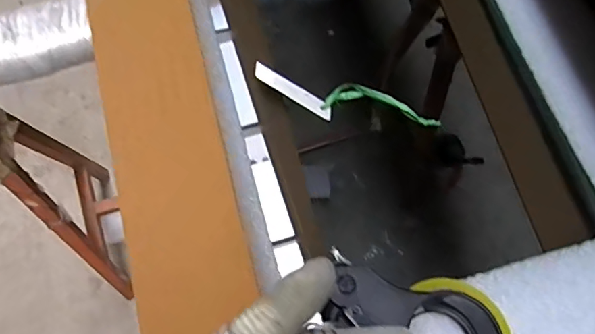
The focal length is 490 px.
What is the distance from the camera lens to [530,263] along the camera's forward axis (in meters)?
0.47

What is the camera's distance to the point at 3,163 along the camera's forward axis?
76.9cm

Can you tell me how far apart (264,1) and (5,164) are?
0.48m

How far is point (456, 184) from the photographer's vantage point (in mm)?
1269

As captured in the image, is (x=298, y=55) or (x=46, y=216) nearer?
(x=46, y=216)

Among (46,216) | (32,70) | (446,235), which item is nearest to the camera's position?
(32,70)

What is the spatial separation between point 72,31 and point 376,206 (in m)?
0.96

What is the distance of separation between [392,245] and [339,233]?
6.17 inches

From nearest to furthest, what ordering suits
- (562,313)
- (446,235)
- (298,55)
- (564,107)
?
1. (562,313)
2. (564,107)
3. (446,235)
4. (298,55)

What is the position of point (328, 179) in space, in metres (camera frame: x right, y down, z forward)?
(0.086, 0.036, 1.363)

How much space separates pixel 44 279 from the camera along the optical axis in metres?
1.35

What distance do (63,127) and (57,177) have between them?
15.6 cm

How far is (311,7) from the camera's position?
1624mm

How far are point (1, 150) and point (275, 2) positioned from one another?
19.00 inches

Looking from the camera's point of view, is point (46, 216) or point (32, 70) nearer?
point (32, 70)

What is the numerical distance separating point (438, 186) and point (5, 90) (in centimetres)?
128.5

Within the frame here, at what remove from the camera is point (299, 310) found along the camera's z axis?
230 millimetres

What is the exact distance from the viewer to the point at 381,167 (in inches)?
53.96

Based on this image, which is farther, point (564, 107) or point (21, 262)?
point (21, 262)

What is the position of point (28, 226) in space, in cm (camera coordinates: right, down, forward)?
(-75.2, 16.6, 137.6)

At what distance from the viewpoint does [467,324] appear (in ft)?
1.44

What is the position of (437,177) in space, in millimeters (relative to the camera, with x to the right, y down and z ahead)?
(364, 28, 1270)

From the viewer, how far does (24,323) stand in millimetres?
1314
